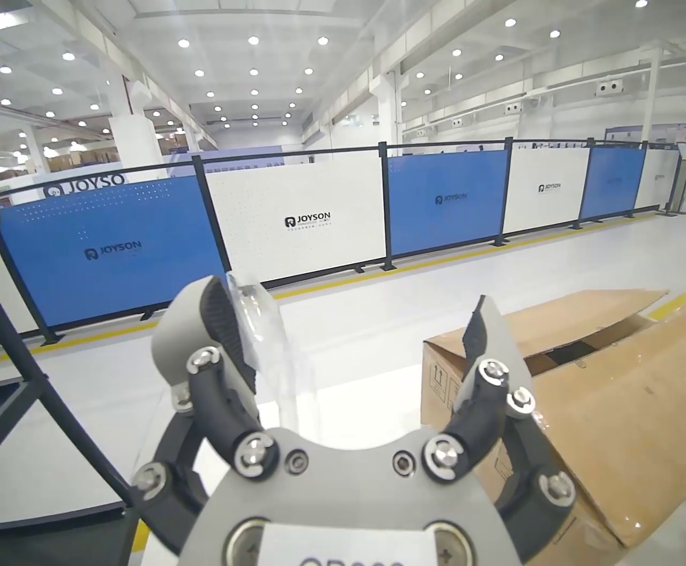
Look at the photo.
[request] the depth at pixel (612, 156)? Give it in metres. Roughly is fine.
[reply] Looks like 2.94 m.
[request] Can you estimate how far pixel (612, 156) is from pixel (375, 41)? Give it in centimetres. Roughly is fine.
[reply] Straight line: 940 cm.
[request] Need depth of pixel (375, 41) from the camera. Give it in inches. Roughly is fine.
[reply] Roughly 342 in from the viewpoint.
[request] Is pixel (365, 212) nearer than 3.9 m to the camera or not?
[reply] yes
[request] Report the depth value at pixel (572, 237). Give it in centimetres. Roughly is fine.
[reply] I'd estimate 293 cm.
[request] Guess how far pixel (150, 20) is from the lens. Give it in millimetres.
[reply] That's 6621 mm.
